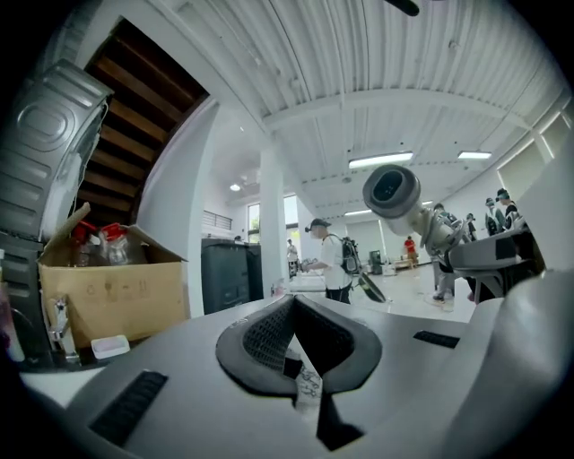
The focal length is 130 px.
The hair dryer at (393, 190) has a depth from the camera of 0.14 meters.
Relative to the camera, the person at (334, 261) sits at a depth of 1.41 meters.
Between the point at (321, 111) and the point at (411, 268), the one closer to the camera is the point at (321, 111).
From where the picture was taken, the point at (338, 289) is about 1.39 meters away.
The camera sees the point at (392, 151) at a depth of 2.07 meters.
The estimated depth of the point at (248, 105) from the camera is 1.13 meters.
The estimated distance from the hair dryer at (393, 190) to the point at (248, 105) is 1.71 meters.
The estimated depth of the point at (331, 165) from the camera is 2.61 meters.
